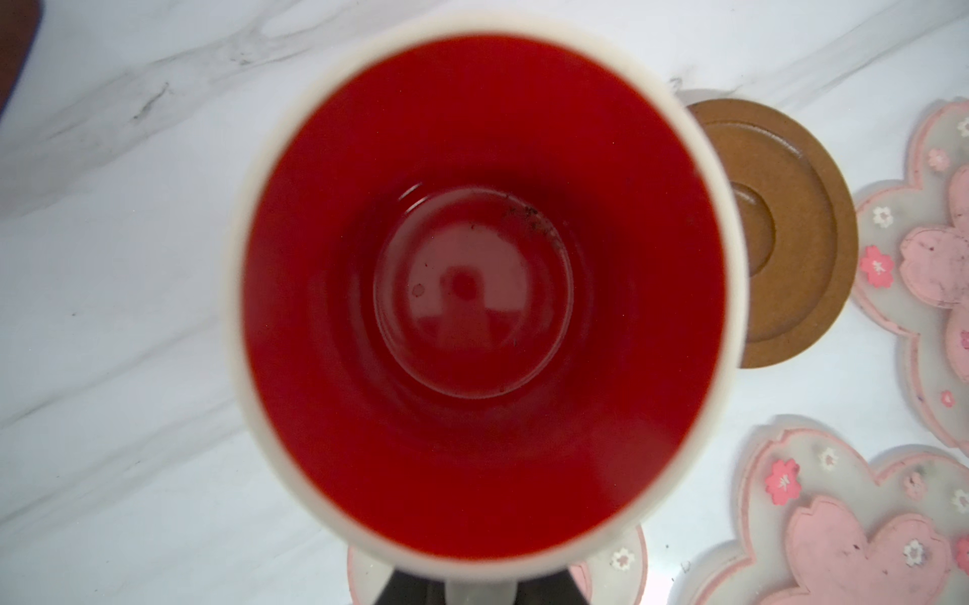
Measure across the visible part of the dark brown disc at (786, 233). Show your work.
Actual span ~ 10.1 cm
Edge pixels: (759, 103), (810, 346)
Apparent span = sqrt((810 - 759)**2 + (346 - 103)**2) = 248 px
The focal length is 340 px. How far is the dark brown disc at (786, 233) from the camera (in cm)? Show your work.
Depth = focal length * actual span / apparent span = 340 * 10.1 / 248 = 13.8 cm
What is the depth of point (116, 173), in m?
0.14
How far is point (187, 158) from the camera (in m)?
0.15
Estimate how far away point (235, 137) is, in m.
0.15
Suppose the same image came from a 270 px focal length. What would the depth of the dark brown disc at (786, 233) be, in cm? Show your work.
Depth = focal length * actual span / apparent span = 270 * 10.1 / 248 = 11.0 cm
